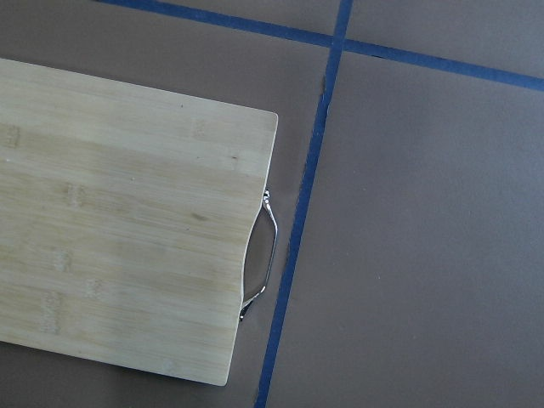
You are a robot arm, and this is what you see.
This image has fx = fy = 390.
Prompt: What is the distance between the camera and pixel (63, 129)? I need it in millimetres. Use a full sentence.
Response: The range from the camera to pixel (63, 129) is 338 millimeters.

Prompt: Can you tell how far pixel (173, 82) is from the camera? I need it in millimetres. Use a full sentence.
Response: Pixel (173, 82) appears at a camera distance of 346 millimeters.

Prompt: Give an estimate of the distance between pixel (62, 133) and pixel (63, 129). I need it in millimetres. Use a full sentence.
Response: The straight-line distance between pixel (62, 133) and pixel (63, 129) is 3 millimeters.

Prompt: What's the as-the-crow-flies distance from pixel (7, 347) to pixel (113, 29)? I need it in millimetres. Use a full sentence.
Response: Taking depth into account, pixel (7, 347) and pixel (113, 29) are 303 millimeters apart.

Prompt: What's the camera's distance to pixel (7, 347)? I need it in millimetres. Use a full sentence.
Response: From the viewpoint of this photo, pixel (7, 347) is 357 millimeters away.

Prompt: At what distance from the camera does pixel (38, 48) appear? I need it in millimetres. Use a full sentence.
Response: The depth of pixel (38, 48) is 346 millimeters.

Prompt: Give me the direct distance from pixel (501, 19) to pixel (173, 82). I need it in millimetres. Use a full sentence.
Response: Measured in 3D, the distance from pixel (501, 19) to pixel (173, 82) is 291 millimeters.

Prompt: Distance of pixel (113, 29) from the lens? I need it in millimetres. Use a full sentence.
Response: The depth at pixel (113, 29) is 345 millimeters.

